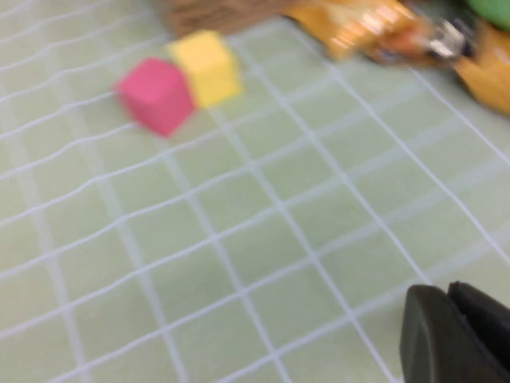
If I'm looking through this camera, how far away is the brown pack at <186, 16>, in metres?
about 0.399 metres

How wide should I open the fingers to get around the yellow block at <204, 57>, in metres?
about 0.040 metres

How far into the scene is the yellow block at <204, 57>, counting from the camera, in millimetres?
about 361 millimetres

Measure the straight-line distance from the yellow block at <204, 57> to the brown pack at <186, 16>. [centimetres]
about 6.2 centimetres

